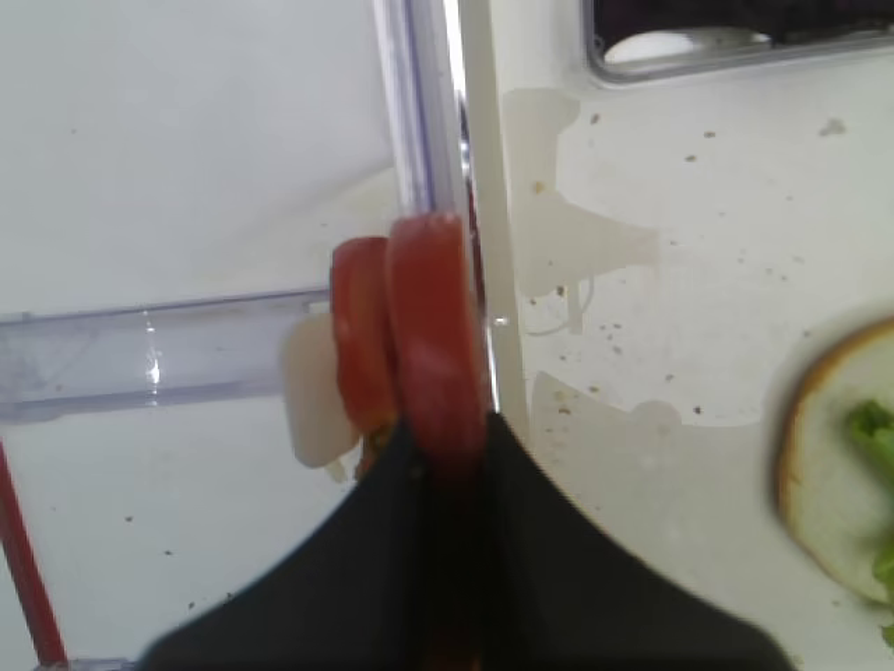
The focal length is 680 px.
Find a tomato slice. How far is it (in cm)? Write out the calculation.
Location: (442, 371)
Edge pixels: (420, 215), (455, 476)
Size in pixels = sqrt((455 - 420)^2 + (476 - 215)^2) = 263 px
Physical size: about 4.3 cm
Depth = focal length * physical size / size in pixels = 680 * 4.3 / 263 = 11.1 cm
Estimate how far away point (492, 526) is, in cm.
8.4
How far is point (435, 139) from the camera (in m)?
0.205
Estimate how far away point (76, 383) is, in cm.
23.7
